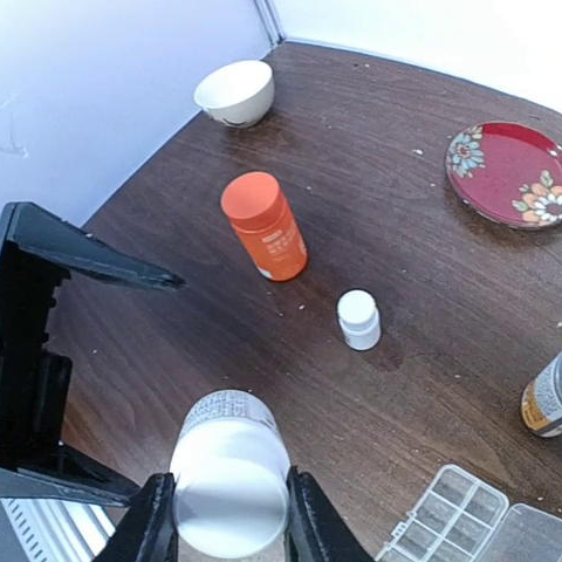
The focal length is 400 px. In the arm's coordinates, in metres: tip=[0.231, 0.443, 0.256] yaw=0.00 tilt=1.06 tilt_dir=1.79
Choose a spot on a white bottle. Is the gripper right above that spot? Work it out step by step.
White bottle: pixel (231, 459)
Going straight down, the gripper lands at: (231, 490)
Error right in the picture ≈ 0.006 m
Error up in the picture ≈ 0.006 m
Picture right, in the arm's axes = (cos(yaw), sin(yaw)) = (cos(0.00), sin(0.00)) = (1.000, 0.000)
Picture up, in the arm's axes = (-sin(yaw), cos(yaw)) = (0.000, 1.000)
Move = error right × picture right + error up × picture up = 0.006 × (1.000, 0.000) + 0.006 × (0.000, 1.000) = (0.006, 0.006) m
New position = tip + move = (0.231, 0.443) + (0.006, 0.006) = (0.237, 0.449) m
Length of the move = √(0.006² + 0.006²) = 0.008 m
Lined up (within 0.02 m)? 0.008 < 0.02, so yes
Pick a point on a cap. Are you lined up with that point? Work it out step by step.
Cap: pixel (357, 313)
Going straight down, the gripper lands at: (231, 490)
Error right in the picture ≈ 0.035 m
Error up in the picture ≈ 0.136 m
Picture right, in the arm's axes = (cos(yaw), sin(yaw)) = (cos(0.00), sin(0.00)) = (1.000, 0.000)
Picture up, in the arm's axes = (-sin(yaw), cos(yaw)) = (0.000, 1.000)
Move = error right × picture right + error up × picture up = 0.035 × (1.000, 0.000) + 0.136 × (0.000, 1.000) = (0.035, 0.136) m
New position = tip + move = (0.231, 0.443) + (0.035, 0.136) = (0.266, 0.579) m
Length of the move = √(0.035² + 0.136²) = 0.140 m
Lined up (within 0.02 m)? 0.140 ≥ 0.02, so no
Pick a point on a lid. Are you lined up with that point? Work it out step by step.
Lid: pixel (254, 198)
Going straight down, the gripper lands at: (231, 490)
Error right in the picture ≈ -0.025 m, after correcting for the viewing angle (in raw pixels, the point is right of the landing spot)
Error up in the picture ≈ 0.231 m
Picture right, in the arm's axes = (cos(yaw), sin(yaw)) = (cos(0.00), sin(0.00)) = (1.000, 0.000)
Picture up, in the arm's axes = (-sin(yaw), cos(yaw)) = (0.000, 1.000)
Move = error right × picture right + error up × picture up = -0.025 × (1.000, 0.000) + 0.231 × (0.000, 1.000) = (-0.025, 0.231) m
New position = tip + move = (0.231, 0.443) + (-0.025, 0.231) = (0.206, 0.674) m
Length of the move = √((-0.025)² + 0.231²) = 0.232 m
Lined up (within 0.02 m)? 0.232 ≥ 0.02, so no
